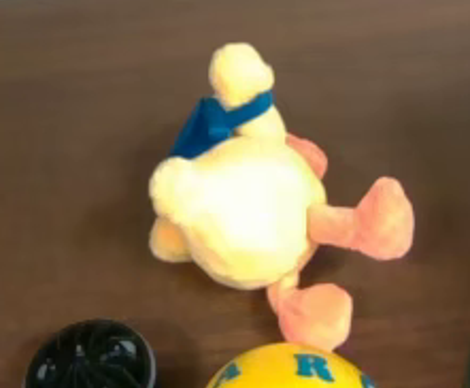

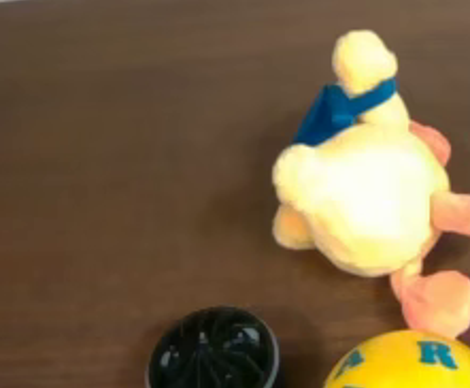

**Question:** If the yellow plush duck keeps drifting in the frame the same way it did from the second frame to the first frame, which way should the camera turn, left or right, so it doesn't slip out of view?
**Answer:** left

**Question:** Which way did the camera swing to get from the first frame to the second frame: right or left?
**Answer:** left

